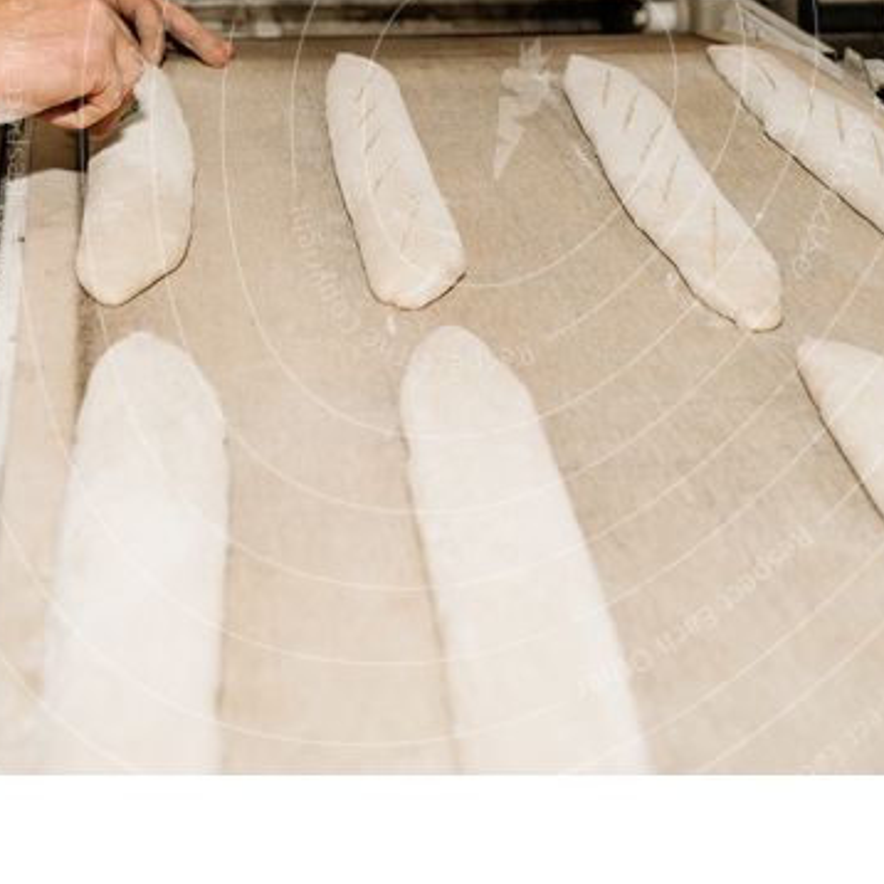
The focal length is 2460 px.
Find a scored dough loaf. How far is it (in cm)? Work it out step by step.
Position in the image: (139, 571)
Endpoints: (124, 769), (159, 339)
Size in pixels = √((159 − 124)² + (769 − 339)²) = 431 px
Real size ≈ 23.6 cm
Depth = focal length × real size / size in pixels = 2460 × 23.6 / 431 = 134.7 cm
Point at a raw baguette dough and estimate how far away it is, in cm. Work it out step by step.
Position in the image: (512, 574)
Endpoints: (438, 332), (566, 771)
Size in pixels = √((566 − 438)² + (771 − 332)²) = 457 px
Real size ≈ 25.4 cm
Depth = focal length × real size / size in pixels = 2460 × 25.4 / 457 = 136.7 cm
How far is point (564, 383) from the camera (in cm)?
160.4
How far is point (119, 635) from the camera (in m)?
1.307
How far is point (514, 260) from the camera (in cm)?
179.3
